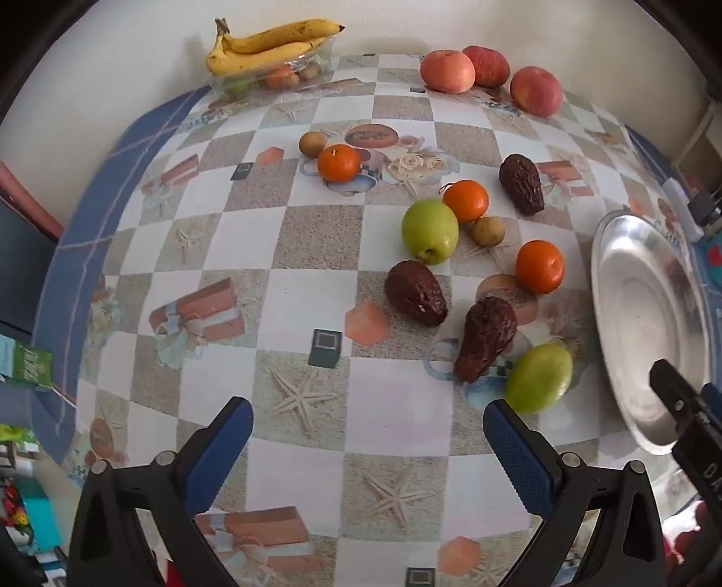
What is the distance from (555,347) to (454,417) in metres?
0.080

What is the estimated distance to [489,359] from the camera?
0.154m

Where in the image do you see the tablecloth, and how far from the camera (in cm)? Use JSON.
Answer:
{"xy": [289, 235], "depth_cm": 21.3}

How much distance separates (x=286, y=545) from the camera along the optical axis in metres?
0.140

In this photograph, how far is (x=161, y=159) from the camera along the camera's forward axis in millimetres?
270

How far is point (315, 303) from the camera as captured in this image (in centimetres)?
19.4

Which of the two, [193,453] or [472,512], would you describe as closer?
[193,453]

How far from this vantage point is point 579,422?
15.6 cm

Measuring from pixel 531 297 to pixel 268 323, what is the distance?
7.86 inches

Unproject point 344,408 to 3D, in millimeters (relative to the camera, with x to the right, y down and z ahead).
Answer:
(-13, 59, 172)

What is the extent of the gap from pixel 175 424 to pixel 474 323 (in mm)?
234

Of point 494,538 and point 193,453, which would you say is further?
point 494,538

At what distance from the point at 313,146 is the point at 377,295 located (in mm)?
157

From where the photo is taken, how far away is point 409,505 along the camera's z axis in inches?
5.88

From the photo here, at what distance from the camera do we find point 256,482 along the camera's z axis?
15.7 cm

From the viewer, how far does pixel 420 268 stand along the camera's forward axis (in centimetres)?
16.8

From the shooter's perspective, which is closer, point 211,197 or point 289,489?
point 289,489

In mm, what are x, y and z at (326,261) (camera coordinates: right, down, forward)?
(-29, -42, 203)
